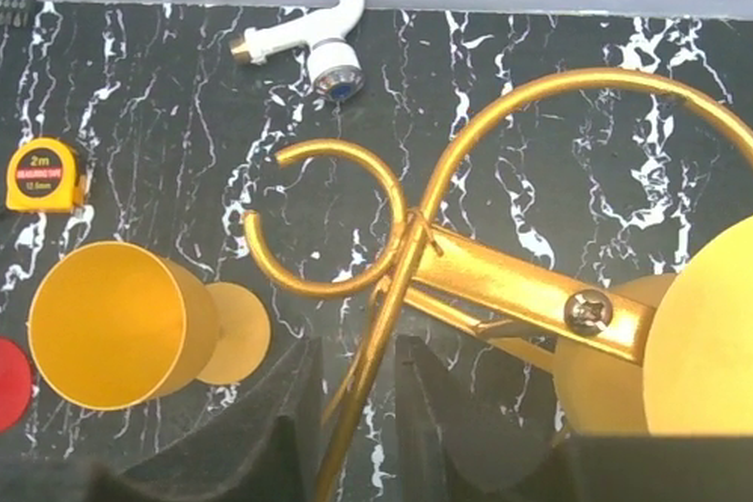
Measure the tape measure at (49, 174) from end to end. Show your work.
Physical size ≈ 6.0 cm
Edges: (6, 174), (82, 174)
Size in the image = 82 - 6 = 76 px
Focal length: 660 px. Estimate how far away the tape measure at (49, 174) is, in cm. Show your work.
Distance from the camera = focal length × physical size / size in the image = 660 × 6.0 / 76 = 52.1 cm
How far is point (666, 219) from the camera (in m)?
0.457
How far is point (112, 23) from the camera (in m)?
0.532
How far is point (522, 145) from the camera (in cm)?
47.6
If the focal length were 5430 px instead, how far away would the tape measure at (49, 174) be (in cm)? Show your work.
Distance from the camera = focal length × physical size / size in the image = 5430 × 6.0 / 76 = 428.7 cm
